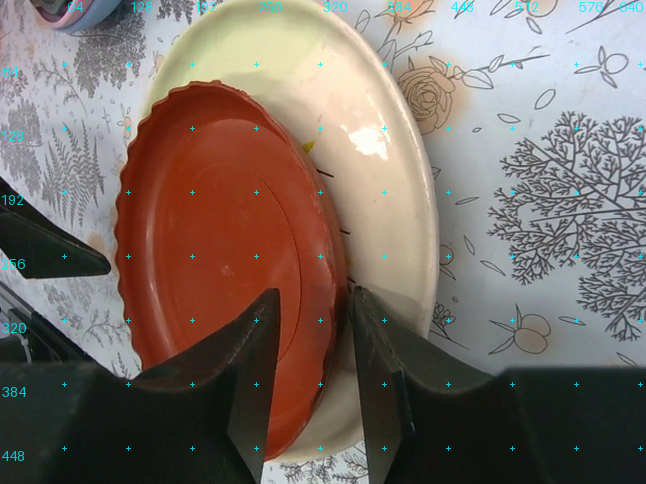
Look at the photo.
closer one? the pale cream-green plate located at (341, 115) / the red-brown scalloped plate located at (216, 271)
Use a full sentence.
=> Of the pale cream-green plate located at (341, 115) and the red-brown scalloped plate located at (216, 271), the shallower in depth is the pale cream-green plate.
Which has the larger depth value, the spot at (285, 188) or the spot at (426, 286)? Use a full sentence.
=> Of the pair the spot at (285, 188) and the spot at (426, 286), the one farther out is the spot at (285, 188).
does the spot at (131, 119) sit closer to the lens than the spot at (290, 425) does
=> No.
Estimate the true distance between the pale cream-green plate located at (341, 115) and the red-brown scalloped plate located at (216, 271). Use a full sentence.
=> The actual distance between the pale cream-green plate located at (341, 115) and the red-brown scalloped plate located at (216, 271) is close to 10.7 centimetres.
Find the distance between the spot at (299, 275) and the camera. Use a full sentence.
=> The spot at (299, 275) has a depth from the camera of 17.3 centimetres.
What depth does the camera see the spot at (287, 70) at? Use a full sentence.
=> The range from the camera to the spot at (287, 70) is 16.7 centimetres.
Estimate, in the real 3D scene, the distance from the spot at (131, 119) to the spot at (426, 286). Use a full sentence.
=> The spot at (426, 286) lies at a distance from the spot at (131, 119) of about 26.5 centimetres.
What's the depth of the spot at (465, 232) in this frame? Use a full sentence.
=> The distance between the lens and the spot at (465, 232) is 15.6 centimetres.
